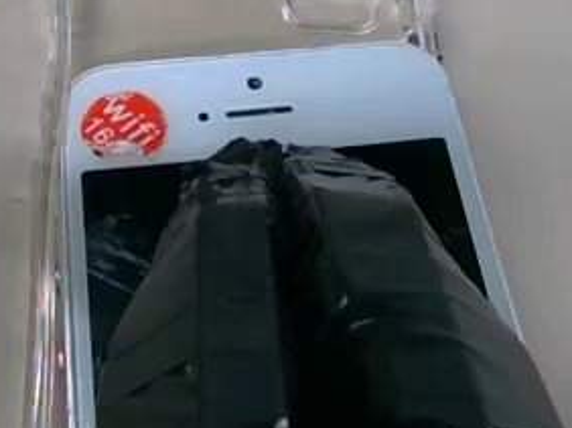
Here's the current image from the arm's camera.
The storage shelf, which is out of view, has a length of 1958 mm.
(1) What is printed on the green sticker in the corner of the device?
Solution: The sticker is red; it reads "wifi" and "16".
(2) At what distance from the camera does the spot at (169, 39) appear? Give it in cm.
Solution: ~12.2 centimeters.
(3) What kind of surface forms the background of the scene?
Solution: A plain, light greyish-beige surface.
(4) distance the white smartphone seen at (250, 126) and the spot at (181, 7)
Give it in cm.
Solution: ~2.6 centimeters.
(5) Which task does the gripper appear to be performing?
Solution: Apparently handling or placing a phone.
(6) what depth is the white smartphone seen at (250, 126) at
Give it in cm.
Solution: ~11.3 centimeters.
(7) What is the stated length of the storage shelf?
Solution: 1958 mm.
